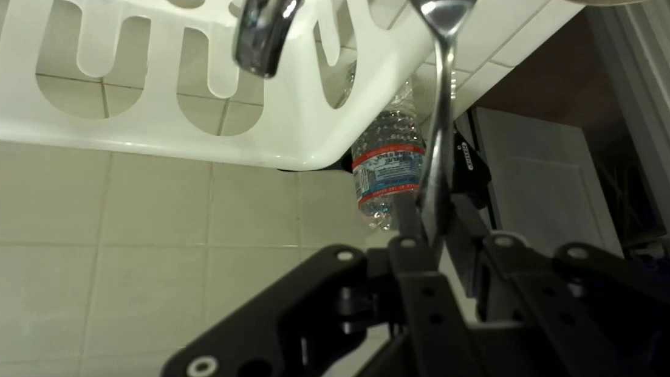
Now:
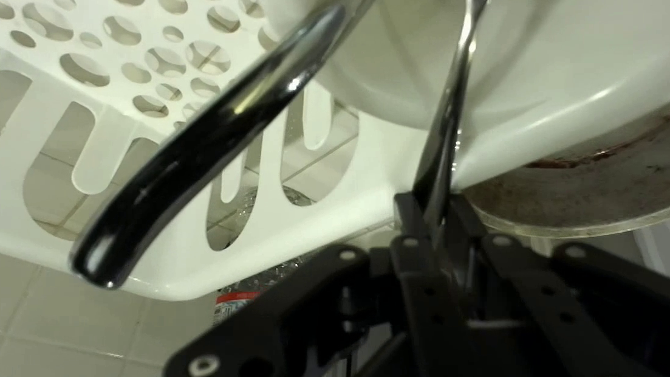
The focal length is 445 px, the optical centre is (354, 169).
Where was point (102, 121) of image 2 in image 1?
[213, 38]
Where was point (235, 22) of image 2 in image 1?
out of view
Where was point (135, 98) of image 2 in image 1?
[229, 6]
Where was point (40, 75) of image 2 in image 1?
[154, 12]
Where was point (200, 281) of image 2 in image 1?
[335, 140]
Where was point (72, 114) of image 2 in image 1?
[188, 44]
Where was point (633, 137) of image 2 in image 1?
out of view
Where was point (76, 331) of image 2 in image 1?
[256, 233]
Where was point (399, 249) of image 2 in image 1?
on the gripper
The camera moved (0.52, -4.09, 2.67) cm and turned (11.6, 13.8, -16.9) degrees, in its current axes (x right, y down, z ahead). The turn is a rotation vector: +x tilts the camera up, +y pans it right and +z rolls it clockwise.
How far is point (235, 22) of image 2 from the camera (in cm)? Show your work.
In image 1: out of view, so can't triangulate
Depth ≈ 25.5 cm
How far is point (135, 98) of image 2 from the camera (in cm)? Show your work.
In image 1: (229, 6)
Lens distortion: small
Without the rotation = (229, 6) rotated by (-11.6, -13.8, 16.9) degrees = (159, 47)
Parallax in y = 47 - 98 = -51 px
Pixels from centre = 47 - 169 = -122 px
Depth = (focal length · move down - pixels from centre · move ahead) / parallax = (445 · (-4.09) - (-122) · 2.67) / (-51) = (-1820.05 - (-325.74)) / (-51) = -1494.31 / (-51) = 29.3 cm
